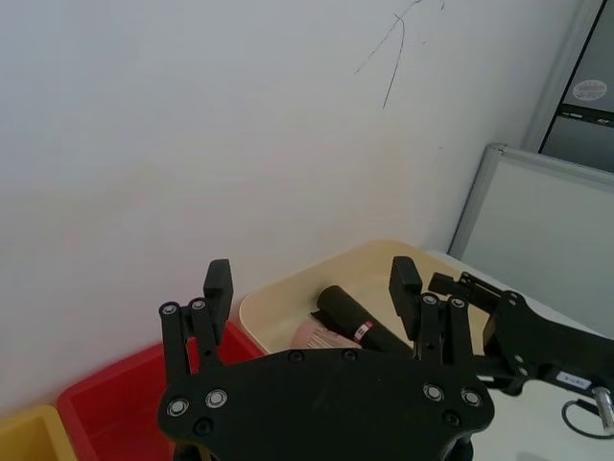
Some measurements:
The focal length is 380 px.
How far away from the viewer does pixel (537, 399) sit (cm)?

It's 49.6cm away.

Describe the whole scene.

A black two-fingered gripper reaches toward yellow, red and cream bins set against a pale wall with a few dark scribbles. The cream bin holds a black roll and a pinkish item. On the right are another black robotic arm and a white board with a grey frame.

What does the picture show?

It shows a black robot gripper in front of colored bins, one of which holds a black roll and a pinkish item.

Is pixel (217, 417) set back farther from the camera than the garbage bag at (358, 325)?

no

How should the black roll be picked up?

Grip it gently across its middle and lift it straight up, clear of the bin's rim.

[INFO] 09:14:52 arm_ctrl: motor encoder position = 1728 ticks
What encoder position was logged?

The logged encoder position was 1728 ticks.

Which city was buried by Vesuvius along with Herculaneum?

Pompeii was buried along with Herculaneum when Vesuvius erupted in 79 AD.

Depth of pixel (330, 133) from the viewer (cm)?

46.6cm, roughly.

